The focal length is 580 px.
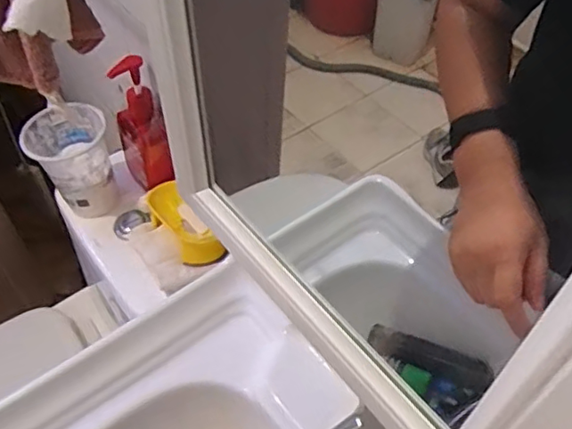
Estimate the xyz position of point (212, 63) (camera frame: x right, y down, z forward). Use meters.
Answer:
(-0.180, -0.370, 1.412)

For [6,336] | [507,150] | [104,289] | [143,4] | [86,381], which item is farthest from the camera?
[6,336]

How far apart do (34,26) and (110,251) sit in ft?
1.74

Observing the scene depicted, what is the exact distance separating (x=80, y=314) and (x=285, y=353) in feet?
2.04

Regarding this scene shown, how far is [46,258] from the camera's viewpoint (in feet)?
5.91

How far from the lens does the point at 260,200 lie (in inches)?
54.24

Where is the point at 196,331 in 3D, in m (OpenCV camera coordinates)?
(-0.119, 0.155, 0.766)

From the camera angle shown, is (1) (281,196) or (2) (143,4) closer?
(2) (143,4)

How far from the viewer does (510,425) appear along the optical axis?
26.7cm

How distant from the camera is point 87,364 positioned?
28.49 inches

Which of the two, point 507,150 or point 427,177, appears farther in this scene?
point 427,177

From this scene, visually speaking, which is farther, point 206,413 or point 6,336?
point 6,336

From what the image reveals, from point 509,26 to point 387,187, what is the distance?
307 mm

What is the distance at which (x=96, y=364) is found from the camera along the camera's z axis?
728mm

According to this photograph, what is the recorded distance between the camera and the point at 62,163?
2.738 feet

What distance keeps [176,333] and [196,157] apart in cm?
36.8

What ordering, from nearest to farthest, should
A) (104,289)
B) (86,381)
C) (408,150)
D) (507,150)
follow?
1. (507,150)
2. (86,381)
3. (104,289)
4. (408,150)

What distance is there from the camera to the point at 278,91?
152.0 cm

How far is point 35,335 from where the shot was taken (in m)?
1.16

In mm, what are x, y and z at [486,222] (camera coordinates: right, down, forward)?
(176, 7, 505)

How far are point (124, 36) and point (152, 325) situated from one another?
1.408 ft

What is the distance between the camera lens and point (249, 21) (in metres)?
1.35

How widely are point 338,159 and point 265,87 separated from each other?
68.9cm
